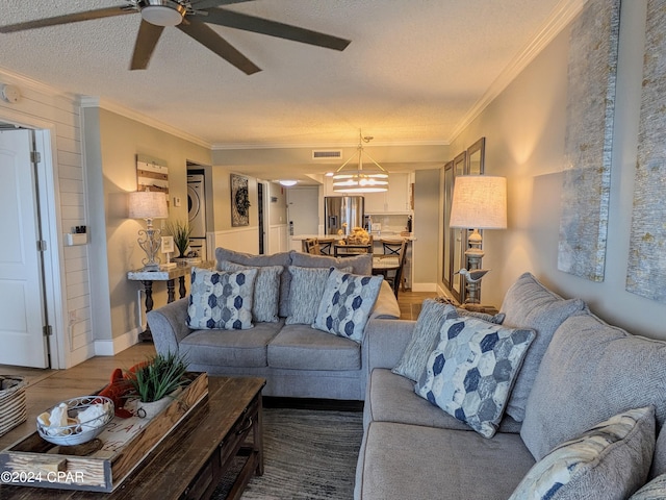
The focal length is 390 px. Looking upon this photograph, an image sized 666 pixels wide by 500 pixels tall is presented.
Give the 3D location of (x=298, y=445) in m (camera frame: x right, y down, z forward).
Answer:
(-0.20, 1.10, 2.20)

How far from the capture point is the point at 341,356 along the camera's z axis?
8.09ft

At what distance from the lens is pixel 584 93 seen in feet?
5.82

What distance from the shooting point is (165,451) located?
1.34 meters

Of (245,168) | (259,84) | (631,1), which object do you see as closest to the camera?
(631,1)

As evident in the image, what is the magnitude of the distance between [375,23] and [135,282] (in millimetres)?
3364

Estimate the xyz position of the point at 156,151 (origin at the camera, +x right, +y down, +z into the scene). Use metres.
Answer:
(-1.99, -1.11, 4.38)

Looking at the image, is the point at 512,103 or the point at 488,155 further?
the point at 488,155

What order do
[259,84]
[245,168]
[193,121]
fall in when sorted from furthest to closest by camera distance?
[245,168] > [193,121] > [259,84]

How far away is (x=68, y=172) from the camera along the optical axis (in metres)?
3.38

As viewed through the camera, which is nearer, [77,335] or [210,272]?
[210,272]

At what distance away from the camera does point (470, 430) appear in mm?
1487

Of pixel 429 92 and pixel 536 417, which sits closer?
pixel 536 417

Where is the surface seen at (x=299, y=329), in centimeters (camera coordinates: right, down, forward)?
(-24, 56, 274)

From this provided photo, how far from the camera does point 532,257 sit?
96.0 inches

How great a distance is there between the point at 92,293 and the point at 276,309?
76.6 inches

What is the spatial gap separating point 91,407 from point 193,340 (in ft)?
4.25

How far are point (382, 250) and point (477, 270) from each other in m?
4.61

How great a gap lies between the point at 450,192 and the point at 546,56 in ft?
10.1

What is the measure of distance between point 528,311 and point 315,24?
1848 millimetres

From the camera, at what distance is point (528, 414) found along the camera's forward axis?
1389 mm

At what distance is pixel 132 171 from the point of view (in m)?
3.93

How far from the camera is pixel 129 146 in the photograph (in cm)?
391
